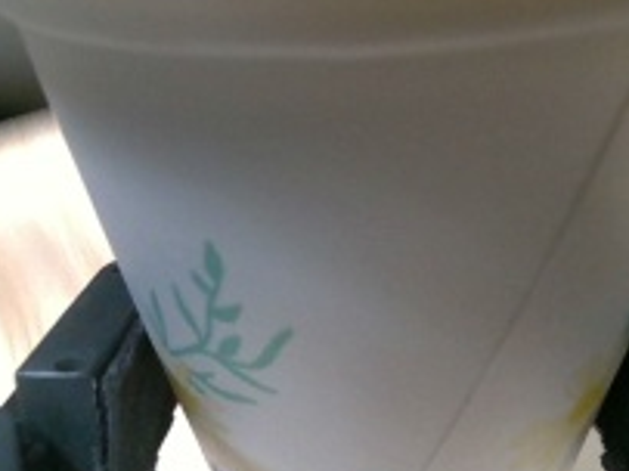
Query: What depth does the camera see point (x=48, y=429) at, in mm? Leave out the unit.
Result: 68
Query: What's the range from the camera to point (x=274, y=373), in mm? Leave out the unit.
Result: 62
Query: Answer this for the image: point (x=512, y=41) closer to the camera than point (x=252, y=426)? True or false?
Result: true
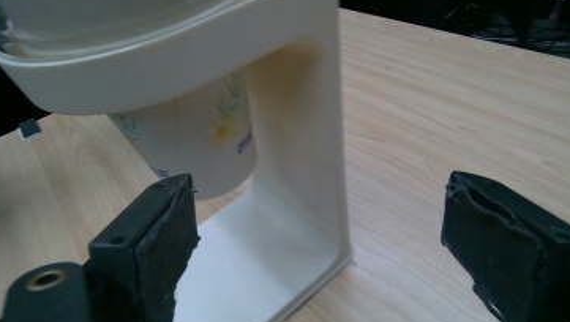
Query: What depth does the camera see point (x=93, y=71) at, in mm? Leave out the unit.
Result: 111
Query: What's the range from the camera to point (x=231, y=117), in mm? Leave out the unit.
Result: 159
Query: Answer this for the image: point (x=229, y=38) closer to the camera than point (x=294, y=74)? True or false?
Result: true
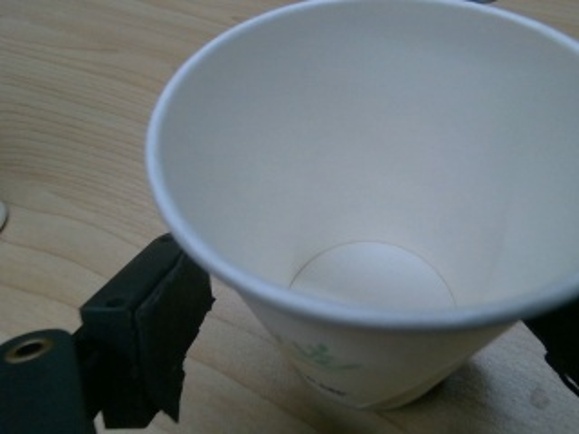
Query: What depth does the camera see point (x=91, y=214) at, in mm? Leave out the unit.
Result: 163
Query: What's the range from the camera to point (x=214, y=404), in mm? Leave out the unit.
Result: 112
Query: Answer this for the image: point (x=98, y=22) closer to the camera than point (x=165, y=337)? True or false?
Result: false
